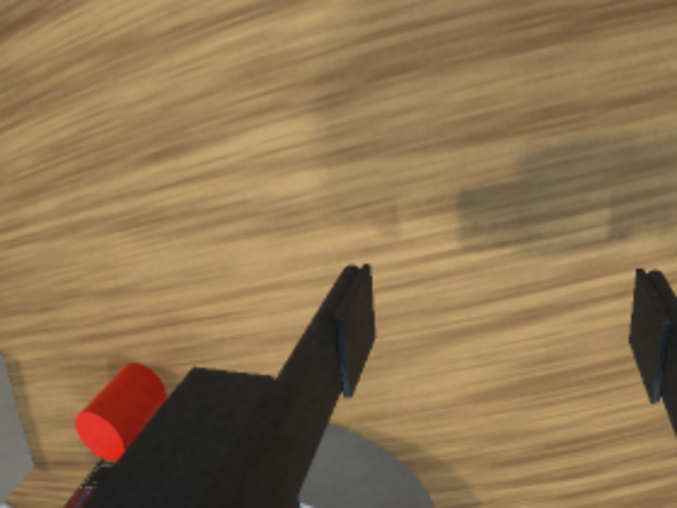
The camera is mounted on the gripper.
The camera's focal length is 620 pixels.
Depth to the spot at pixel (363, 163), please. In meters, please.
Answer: 0.213
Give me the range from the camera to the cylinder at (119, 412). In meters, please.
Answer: 0.249
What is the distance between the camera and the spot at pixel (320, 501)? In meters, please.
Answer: 0.221
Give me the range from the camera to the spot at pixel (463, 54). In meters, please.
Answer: 0.190
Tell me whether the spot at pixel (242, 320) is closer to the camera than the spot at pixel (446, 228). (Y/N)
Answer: N
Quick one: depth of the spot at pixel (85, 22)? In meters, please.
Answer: 0.223
